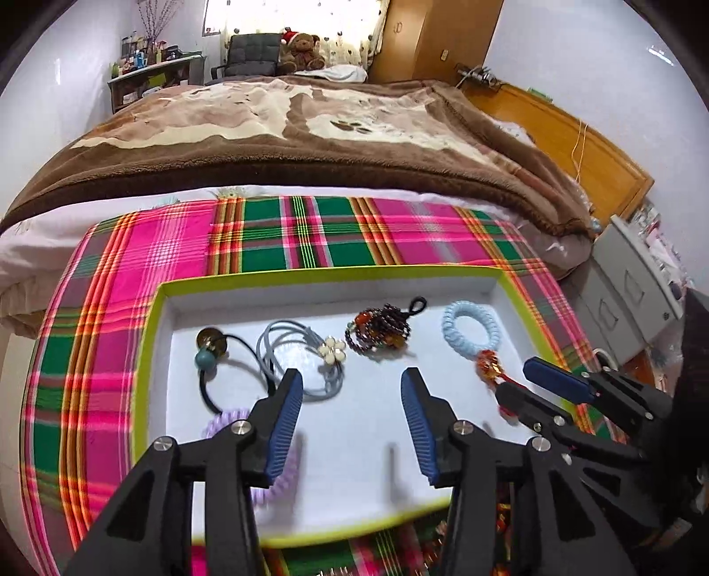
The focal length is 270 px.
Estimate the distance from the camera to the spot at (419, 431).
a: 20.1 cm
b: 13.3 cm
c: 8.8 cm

c: 8.8 cm

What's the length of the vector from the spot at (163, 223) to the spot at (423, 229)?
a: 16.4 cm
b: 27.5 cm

b: 27.5 cm

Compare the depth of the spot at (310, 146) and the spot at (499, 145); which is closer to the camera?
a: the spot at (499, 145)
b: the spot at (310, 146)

b: the spot at (310, 146)

